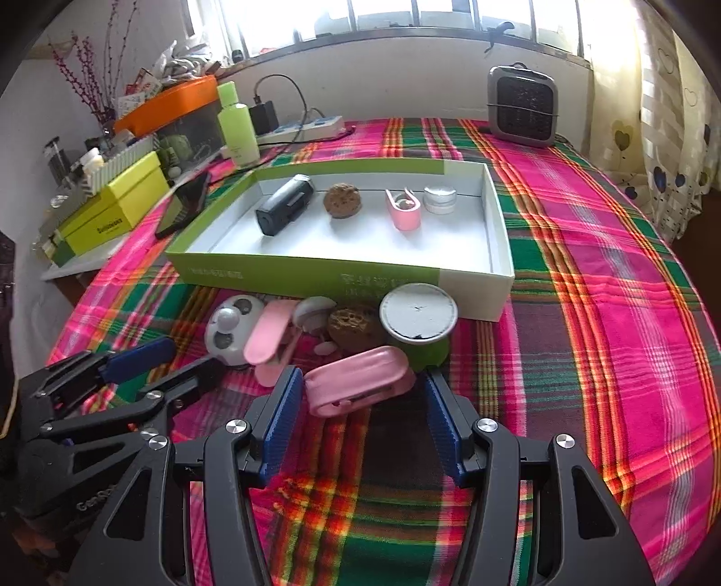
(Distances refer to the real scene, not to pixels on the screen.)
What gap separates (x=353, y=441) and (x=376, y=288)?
7.8cm

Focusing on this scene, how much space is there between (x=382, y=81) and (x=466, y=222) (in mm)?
515

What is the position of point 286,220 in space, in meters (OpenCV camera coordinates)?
(-0.063, -0.072, 0.229)

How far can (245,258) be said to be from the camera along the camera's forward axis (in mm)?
156

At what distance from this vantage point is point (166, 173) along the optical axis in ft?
1.622

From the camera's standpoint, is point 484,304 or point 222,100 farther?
point 222,100

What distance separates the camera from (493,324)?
14.3cm

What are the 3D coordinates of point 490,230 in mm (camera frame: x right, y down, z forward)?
(96, -53, 181)

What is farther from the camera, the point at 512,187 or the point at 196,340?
the point at 512,187

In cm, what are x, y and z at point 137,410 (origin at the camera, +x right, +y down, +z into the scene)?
(-9.0, 4.4, 8.0)

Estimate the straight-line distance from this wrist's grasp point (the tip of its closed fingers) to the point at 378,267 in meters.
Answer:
0.054

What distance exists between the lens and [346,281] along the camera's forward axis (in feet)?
0.482

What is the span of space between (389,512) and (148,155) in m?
0.614

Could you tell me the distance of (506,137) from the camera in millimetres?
340

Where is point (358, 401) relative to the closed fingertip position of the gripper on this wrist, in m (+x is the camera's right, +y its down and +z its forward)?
(-0.001, 0.009, -0.007)

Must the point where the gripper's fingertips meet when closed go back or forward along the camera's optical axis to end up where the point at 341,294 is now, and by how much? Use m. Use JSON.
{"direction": "forward", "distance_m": 0.027}

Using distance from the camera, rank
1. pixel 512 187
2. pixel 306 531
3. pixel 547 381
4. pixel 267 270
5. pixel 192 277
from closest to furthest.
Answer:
pixel 306 531
pixel 547 381
pixel 267 270
pixel 192 277
pixel 512 187

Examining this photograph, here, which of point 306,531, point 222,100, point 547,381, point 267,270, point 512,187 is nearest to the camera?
point 306,531

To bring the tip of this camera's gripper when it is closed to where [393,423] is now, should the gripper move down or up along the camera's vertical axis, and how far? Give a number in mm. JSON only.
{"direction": "down", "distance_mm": 19}

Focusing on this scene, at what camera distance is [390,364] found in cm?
11.2

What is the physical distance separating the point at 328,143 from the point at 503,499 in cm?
47.1

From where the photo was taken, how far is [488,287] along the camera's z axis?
124 mm

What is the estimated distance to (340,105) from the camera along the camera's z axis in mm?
537

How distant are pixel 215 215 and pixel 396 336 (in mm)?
212

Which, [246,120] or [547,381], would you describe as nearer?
[547,381]

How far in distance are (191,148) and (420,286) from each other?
663 millimetres

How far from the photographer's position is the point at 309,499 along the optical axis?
98 millimetres
